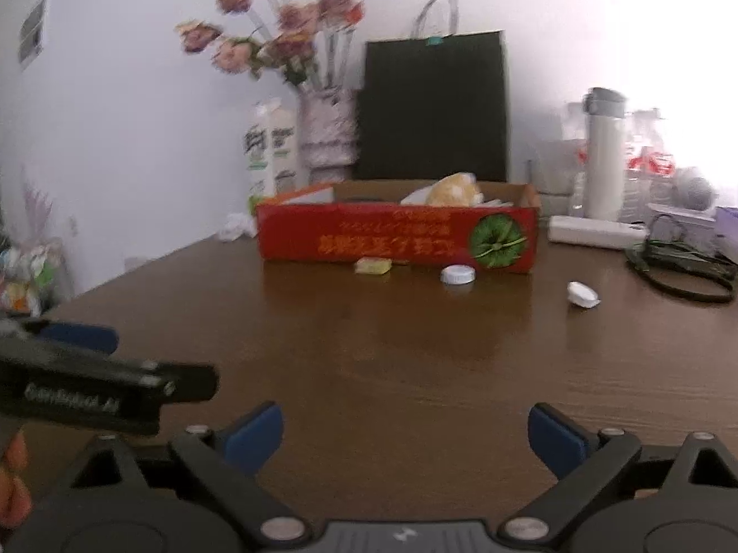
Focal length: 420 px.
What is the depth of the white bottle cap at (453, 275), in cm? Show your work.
Physical span: about 3.4 cm
Edge pixels: (440, 274), (475, 277)
Span in pixels = sqrt((475 - 440)^2 + (277 - 274)^2) = 35 px
Depth = focal length * physical span / span in pixels = 420 * 3.4 / 35 = 40.8 cm
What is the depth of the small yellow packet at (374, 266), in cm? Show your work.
Physical span: about 4.0 cm
Edge pixels: (354, 265), (391, 267)
Span in pixels = sqrt((391 - 354)^2 + (267 - 265)^2) = 37 px
Depth = focal length * physical span / span in pixels = 420 * 4.0 / 37 = 45.4 cm
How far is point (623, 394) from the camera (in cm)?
22.7
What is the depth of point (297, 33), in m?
0.557
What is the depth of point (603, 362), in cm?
26.3
